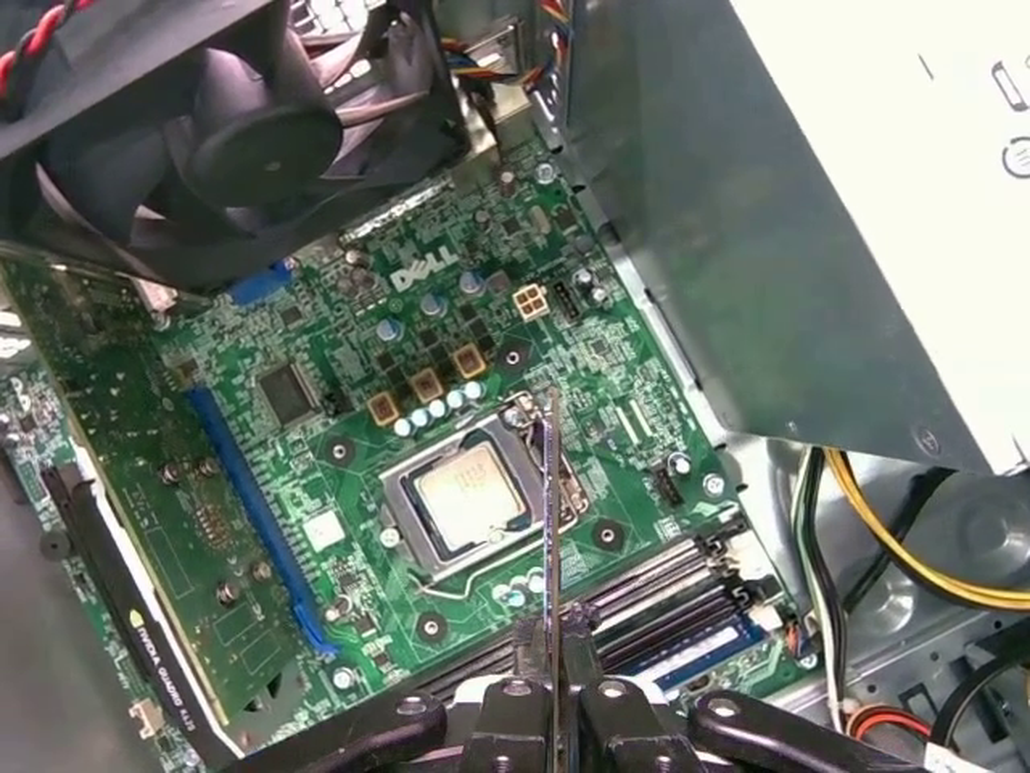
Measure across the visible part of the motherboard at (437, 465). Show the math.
True size ≈ 24.9 cm
Endpoints: (60, 559), (685, 404)
Apparent size = √((685 − 60)² + (559 − 404)²) = 644 px
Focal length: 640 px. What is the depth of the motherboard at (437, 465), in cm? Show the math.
Distance = focal length × true size / apparent size = 640 × 24.9 / 644 = 24.7 cm
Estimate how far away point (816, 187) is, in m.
0.102
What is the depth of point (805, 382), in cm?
14.7
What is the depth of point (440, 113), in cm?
16.9
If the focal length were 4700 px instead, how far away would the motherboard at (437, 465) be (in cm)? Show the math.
Distance = focal length × true size / apparent size = 4700 × 24.9 / 644 = 181.7 cm
